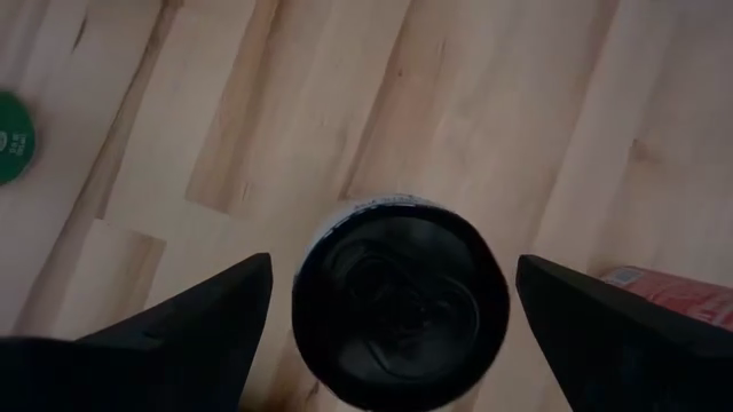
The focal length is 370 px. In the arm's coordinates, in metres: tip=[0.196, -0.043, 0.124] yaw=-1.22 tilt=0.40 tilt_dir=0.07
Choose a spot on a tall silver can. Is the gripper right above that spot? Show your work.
Tall silver can: pixel (400, 300)
Where the gripper would land: (403, 274)
Offset right in the image ≈ -0.005 m
Offset up in the image ≈ -0.004 m
Image right, in the arm's axes = (cos(yaw), sin(yaw)) = (cos(-1.22), sin(-1.22)) = (0.344, -0.939)
Image up, in the arm's axes = (-sin(yaw), cos(yaw)) = (0.939, 0.344)
Move = offset right × image right + offset up × image up = -0.005 × (0.344, -0.939) + (-0.004) × (0.939, 0.344) = (-0.005, 0.003) m
Goal = tip + move = (0.196, -0.043) + (-0.005, 0.003) = (0.191, -0.040) m
Length of the move = √((-0.005)² + 0.003²) = 0.006 m
Lined up (within 0.02 m)? 0.006 < 0.02, so yes
